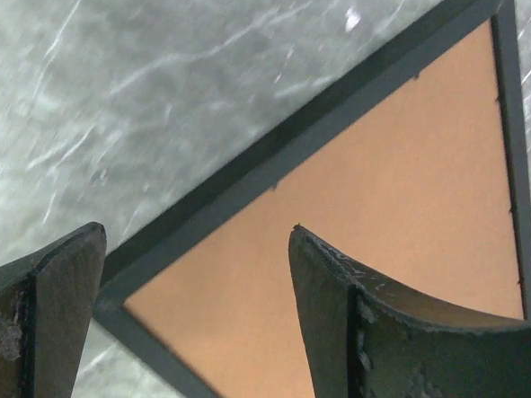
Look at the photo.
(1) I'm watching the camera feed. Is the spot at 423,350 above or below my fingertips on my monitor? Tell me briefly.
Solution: In the 2D image, the spot at 423,350 is below the fingertips.
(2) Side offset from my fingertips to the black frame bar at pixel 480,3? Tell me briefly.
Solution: Just about 19.0 centimeters right.
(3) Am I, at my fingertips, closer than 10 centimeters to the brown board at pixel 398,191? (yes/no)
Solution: no
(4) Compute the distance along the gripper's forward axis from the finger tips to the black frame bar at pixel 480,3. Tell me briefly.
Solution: Still 18.6 centimeters.
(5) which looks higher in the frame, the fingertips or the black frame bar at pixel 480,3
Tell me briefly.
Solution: The black frame bar at pixel 480,3 is higher in the frame.
